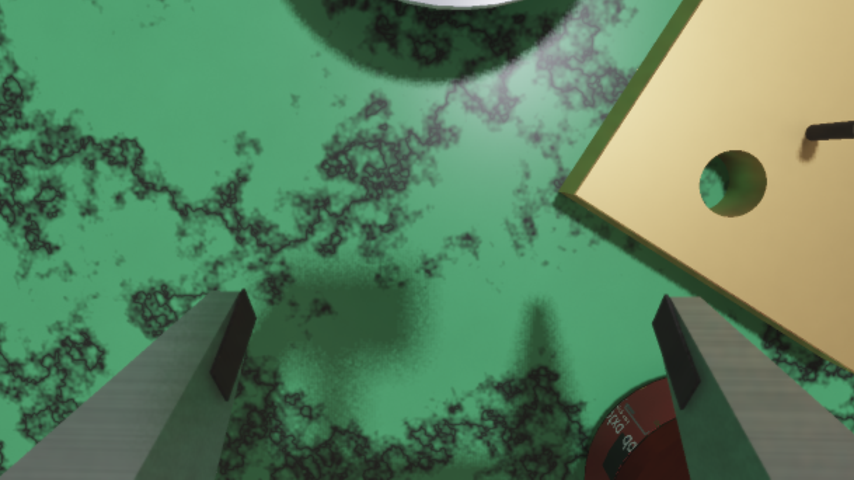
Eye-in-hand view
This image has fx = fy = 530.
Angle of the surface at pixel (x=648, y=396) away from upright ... 0 deg
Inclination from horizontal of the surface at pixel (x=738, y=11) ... 0 deg
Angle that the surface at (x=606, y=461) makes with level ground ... 90 deg
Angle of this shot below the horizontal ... 81 deg
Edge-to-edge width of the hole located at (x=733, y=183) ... 2 centimetres
